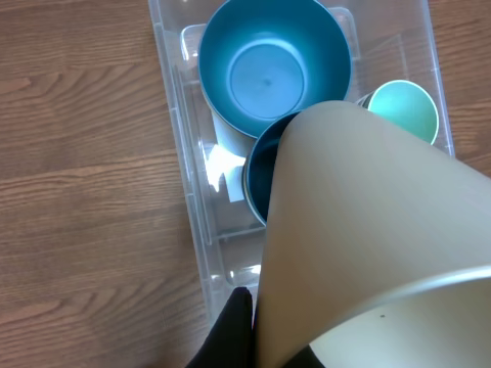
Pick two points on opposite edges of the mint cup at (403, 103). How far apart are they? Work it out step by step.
Real size ~ 6.7 cm
Edge pixels: (378, 89), (438, 122)
Apparent size = sqrt((438 - 378)**2 + (122 - 89)**2) = 68 px
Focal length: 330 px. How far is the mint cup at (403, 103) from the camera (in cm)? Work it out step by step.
Depth = focal length * real size / apparent size = 330 * 6.7 / 68 = 32.5 cm
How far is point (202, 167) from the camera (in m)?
0.439
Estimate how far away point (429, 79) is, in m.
0.348
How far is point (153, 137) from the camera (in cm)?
43.5
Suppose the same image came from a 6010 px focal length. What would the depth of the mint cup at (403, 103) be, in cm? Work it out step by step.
Depth = focal length * real size / apparent size = 6010 * 6.7 / 68 = 592.2 cm
